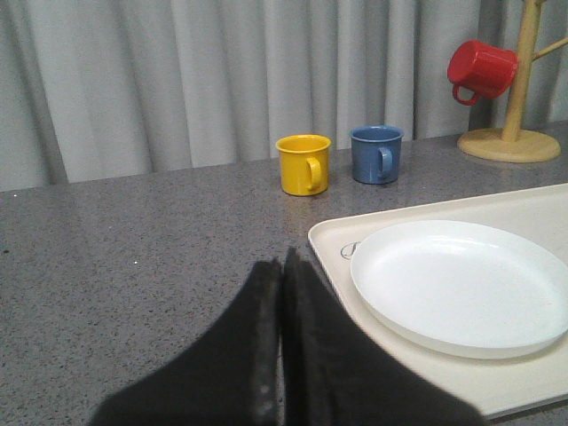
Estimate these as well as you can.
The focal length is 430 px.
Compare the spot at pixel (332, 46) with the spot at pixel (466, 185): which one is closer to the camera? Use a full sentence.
In the depth comparison of the spot at pixel (332, 46) and the spot at pixel (466, 185), the closer one is the spot at pixel (466, 185).
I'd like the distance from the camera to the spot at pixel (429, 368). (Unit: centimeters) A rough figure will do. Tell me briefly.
The camera depth at the spot at pixel (429, 368) is 32cm.
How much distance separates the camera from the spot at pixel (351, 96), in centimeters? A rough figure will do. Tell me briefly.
The spot at pixel (351, 96) is at a depth of 77cm.
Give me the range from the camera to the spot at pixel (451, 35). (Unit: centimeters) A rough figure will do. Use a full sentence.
The distance between the lens and the spot at pixel (451, 35) is 79cm.
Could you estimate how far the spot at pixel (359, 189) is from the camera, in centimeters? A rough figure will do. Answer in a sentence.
The distance between the camera and the spot at pixel (359, 189) comes out to 63cm.
